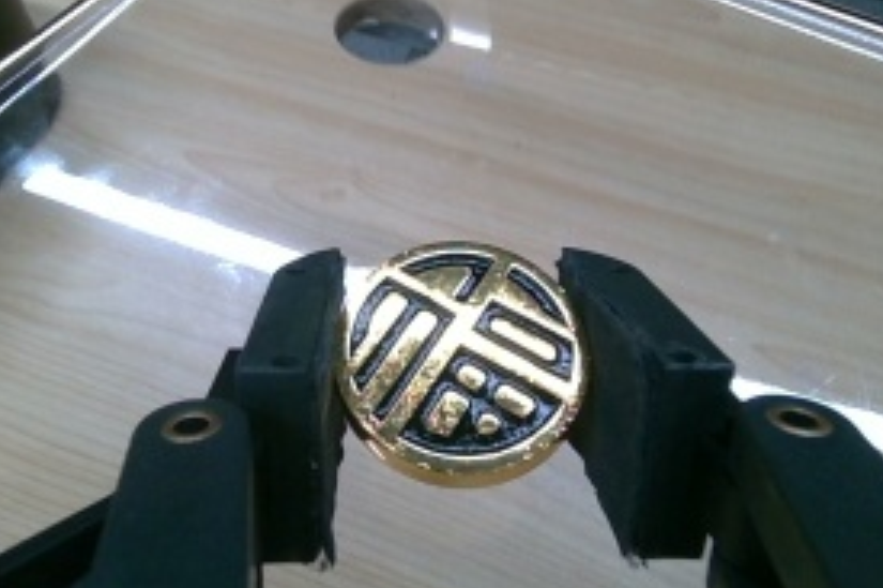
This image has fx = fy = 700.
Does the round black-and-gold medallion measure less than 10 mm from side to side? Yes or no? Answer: No.
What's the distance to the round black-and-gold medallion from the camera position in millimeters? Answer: That's 86 mm.
